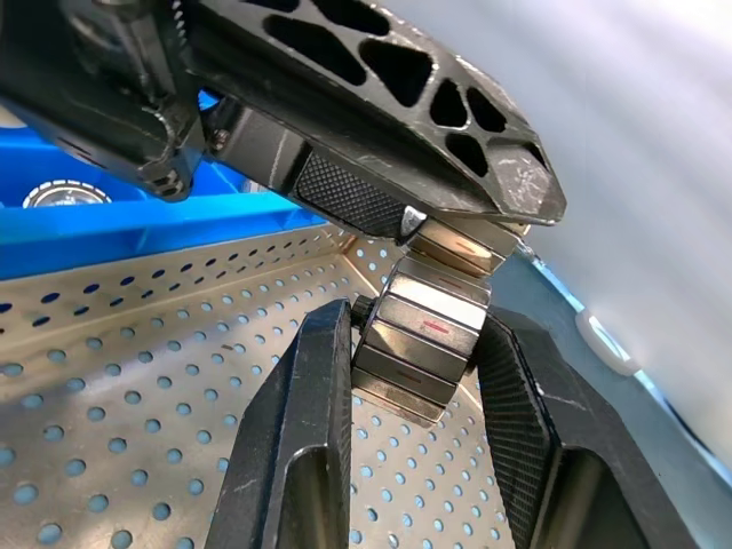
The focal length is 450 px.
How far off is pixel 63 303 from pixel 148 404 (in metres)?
0.05

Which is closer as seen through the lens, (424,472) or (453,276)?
(453,276)

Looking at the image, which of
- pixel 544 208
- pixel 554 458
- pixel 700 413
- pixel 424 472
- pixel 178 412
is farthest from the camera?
pixel 700 413

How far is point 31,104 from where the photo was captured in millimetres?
61

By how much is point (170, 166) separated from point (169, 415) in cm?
15.3

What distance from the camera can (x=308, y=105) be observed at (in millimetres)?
66

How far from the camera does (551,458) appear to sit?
0.199 ft

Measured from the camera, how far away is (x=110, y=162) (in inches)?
2.68

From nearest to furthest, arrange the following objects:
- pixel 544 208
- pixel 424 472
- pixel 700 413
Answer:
pixel 544 208 < pixel 424 472 < pixel 700 413

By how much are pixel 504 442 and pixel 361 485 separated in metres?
0.17

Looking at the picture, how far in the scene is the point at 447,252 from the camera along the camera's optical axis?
0.308ft

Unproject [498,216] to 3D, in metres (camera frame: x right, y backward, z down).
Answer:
(0.024, -0.080, -0.011)

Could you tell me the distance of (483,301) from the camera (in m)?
0.09

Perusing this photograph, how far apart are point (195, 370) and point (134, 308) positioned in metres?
0.04

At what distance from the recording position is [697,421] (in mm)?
489

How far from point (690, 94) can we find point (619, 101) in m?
0.06

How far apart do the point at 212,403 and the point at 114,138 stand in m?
0.17

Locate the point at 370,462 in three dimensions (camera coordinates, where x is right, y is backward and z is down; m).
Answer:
(0.004, -0.234, 0.097)

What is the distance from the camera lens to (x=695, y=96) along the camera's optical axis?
415mm

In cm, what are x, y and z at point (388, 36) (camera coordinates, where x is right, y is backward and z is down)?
(0.4, -6.6, -3.6)

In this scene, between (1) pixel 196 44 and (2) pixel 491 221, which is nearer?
(1) pixel 196 44

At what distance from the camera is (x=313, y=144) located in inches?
2.73

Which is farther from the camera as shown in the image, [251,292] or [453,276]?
[251,292]
